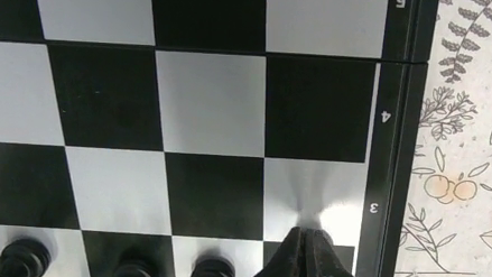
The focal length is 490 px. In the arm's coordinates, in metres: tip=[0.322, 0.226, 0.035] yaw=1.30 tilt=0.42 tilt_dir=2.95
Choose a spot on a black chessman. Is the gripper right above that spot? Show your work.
Black chessman: at (26, 256)
Where the gripper would land: (308, 215)
Offset right in the image ≈ -0.097 m
Offset up in the image ≈ -0.012 m
Image right, in the arm's axes = (cos(yaw), sin(yaw)) = (cos(1.30), sin(1.30)) = (0.267, 0.964)
Image up, in the arm's axes = (-sin(yaw), cos(yaw)) = (-0.964, 0.267)
Move = offset right × image right + offset up × image up = -0.097 × (0.267, 0.964) + (-0.012) × (-0.964, 0.267) = (-0.014, -0.097) m
New position = tip + move = (0.322, 0.226) + (-0.014, -0.097) = (0.308, 0.129) m
Distance to move = √((-0.014)² + (-0.097)²) = 0.098 m
Lined up (within 0.02 m)? 0.098 ≥ 0.02, so no
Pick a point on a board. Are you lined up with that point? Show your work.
Board: at (128, 72)
Where the gripper would land: (308, 215)
Offset right in the image ≈ -0.052 m
Offset up in the image ≈ 0.049 m
Image right, in the arm's axes = (cos(yaw), sin(yaw)) = (cos(1.30), sin(1.30)) = (0.267, 0.964)
Image up, in the arm's axes = (-sin(yaw), cos(yaw)) = (-0.964, 0.267)
Move = offset right × image right + offset up × image up = -0.052 × (0.267, 0.964) + 0.049 × (-0.964, 0.267) = (-0.061, -0.037) m
New position = tip + move = (0.322, 0.226) + (-0.061, -0.037) = (0.261, 0.189) m
Distance to move = √((-0.061)² + (-0.037)²) = 0.071 m
Lined up (within 0.02 m)? 0.071 ≥ 0.02, so no
